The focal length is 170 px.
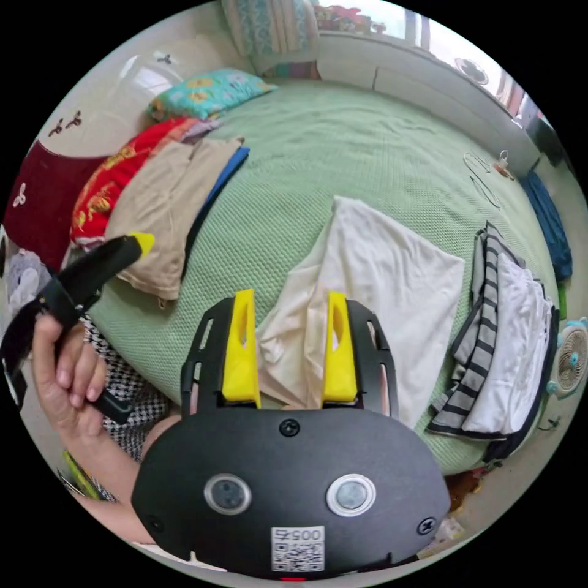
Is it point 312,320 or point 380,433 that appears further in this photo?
point 312,320

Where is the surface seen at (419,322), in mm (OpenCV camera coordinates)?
(164, 34, 190)

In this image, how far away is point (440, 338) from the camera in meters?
0.181

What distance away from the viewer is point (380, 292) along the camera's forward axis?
0.201 meters

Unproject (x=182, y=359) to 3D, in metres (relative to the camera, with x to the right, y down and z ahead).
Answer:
(-0.165, 0.091, 0.208)

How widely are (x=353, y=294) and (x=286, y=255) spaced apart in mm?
98

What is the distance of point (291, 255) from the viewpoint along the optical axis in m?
0.216

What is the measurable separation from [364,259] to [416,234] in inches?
4.17

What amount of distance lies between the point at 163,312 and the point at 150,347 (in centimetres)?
6.6

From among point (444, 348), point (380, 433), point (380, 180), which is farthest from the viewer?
point (380, 180)

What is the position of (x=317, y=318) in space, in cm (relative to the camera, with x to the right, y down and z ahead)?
(2.5, 2.5, 19.2)

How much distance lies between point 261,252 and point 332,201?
13.1 centimetres

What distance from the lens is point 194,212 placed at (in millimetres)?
204

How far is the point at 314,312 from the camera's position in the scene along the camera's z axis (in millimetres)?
193

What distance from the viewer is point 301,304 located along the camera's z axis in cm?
19.9

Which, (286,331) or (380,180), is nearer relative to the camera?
(286,331)

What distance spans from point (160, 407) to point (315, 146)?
39.91 inches

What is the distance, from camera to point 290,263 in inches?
8.43

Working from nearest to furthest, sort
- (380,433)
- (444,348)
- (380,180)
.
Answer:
(380,433) → (444,348) → (380,180)

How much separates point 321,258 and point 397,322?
0.415 ft

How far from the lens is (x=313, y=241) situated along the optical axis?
21.9 cm

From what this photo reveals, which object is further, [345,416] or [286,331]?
[286,331]

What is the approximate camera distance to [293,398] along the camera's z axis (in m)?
0.185
